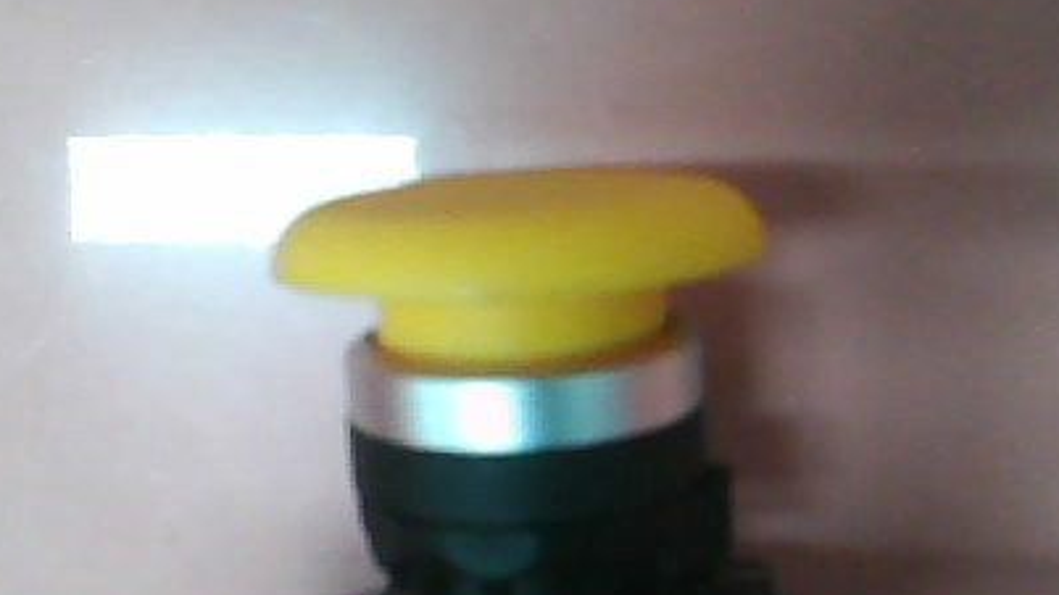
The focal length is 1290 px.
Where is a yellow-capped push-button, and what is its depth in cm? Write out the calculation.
Location: (509, 269)
Endpoints: (289, 283), (749, 258)
Apparent span = √((749 − 289)² + (283 − 258)²) = 461 px
Real span ≈ 3.4 cm
Depth = focal length × real span ÷ apparent span = 1290 × 3.4 ÷ 461 = 9.5 cm
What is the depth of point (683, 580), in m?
0.11
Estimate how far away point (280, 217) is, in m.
0.13
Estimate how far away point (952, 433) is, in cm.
12.9
